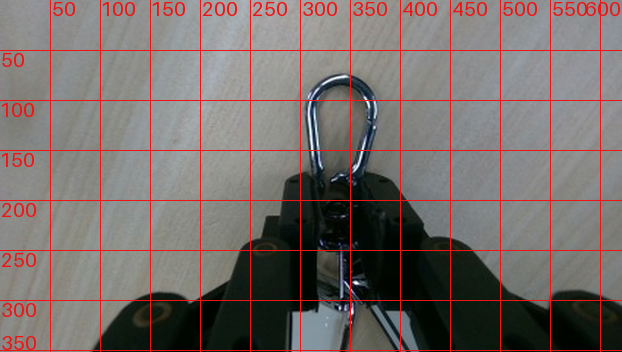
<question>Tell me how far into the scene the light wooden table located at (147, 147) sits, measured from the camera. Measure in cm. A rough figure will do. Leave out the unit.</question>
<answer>11</answer>
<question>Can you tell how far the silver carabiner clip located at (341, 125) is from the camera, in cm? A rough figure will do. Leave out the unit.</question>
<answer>10</answer>
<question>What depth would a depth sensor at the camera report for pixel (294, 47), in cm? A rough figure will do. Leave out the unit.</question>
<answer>10</answer>
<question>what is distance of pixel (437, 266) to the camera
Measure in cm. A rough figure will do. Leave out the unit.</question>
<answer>6</answer>
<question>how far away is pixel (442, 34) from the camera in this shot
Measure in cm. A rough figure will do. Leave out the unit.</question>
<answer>9</answer>
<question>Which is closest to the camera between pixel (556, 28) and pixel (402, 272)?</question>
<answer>pixel (402, 272)</answer>
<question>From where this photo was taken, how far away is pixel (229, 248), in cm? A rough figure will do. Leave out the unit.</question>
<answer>12</answer>
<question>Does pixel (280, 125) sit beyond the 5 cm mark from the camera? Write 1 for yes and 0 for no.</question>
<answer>1</answer>
